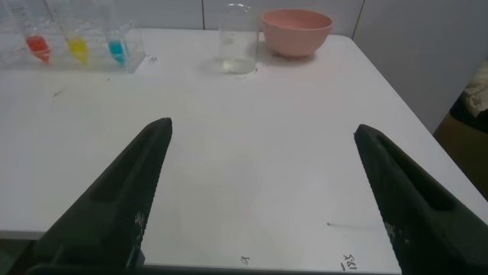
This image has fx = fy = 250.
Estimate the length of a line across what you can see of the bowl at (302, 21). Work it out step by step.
Actual span ≈ 12.7 cm
Edges: (264, 33), (329, 33)
Span in pixels = 329 − 264 = 65 px
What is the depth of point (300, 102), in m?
0.407
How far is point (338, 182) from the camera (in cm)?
28.3
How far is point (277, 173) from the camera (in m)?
0.292
